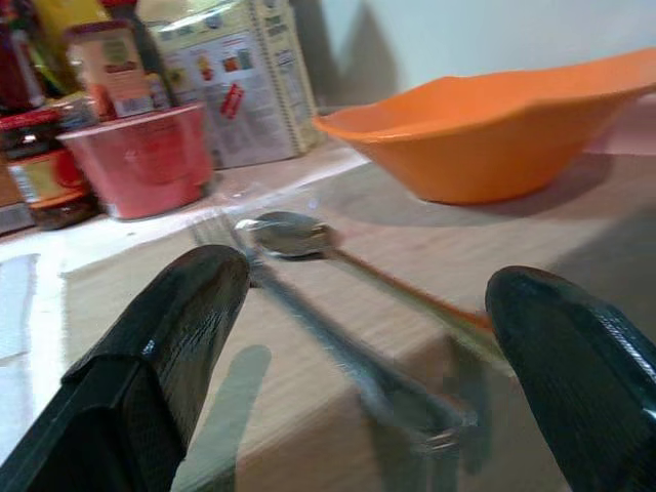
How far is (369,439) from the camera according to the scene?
0.136 metres

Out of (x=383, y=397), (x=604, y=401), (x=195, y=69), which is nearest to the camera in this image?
(x=604, y=401)

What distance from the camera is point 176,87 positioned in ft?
1.576

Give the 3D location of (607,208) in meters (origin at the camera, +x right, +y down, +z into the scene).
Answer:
(0.147, -0.020, 0.220)

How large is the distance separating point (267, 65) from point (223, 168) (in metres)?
0.142

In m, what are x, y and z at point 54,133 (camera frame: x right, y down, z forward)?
(-0.268, -0.109, 0.404)

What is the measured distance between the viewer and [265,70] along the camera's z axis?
44.1 cm

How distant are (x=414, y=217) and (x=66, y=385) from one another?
0.214m

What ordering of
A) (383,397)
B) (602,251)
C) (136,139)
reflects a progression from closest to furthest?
(383,397), (602,251), (136,139)

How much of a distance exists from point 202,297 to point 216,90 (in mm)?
443

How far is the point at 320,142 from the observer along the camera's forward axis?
20.57 inches

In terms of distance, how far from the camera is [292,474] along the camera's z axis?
124mm

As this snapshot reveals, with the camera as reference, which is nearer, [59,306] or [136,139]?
[59,306]

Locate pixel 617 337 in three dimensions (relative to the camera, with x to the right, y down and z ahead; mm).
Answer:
(45, 14, 65)

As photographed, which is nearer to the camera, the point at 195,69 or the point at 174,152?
the point at 174,152

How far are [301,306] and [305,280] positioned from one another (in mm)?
26

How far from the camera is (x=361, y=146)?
0.739ft

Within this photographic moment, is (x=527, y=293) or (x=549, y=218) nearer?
(x=527, y=293)

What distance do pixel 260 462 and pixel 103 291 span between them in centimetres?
17.4

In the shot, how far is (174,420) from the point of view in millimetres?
69

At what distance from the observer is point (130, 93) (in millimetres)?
382

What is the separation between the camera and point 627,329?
0.216 feet

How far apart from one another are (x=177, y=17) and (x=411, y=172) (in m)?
0.359
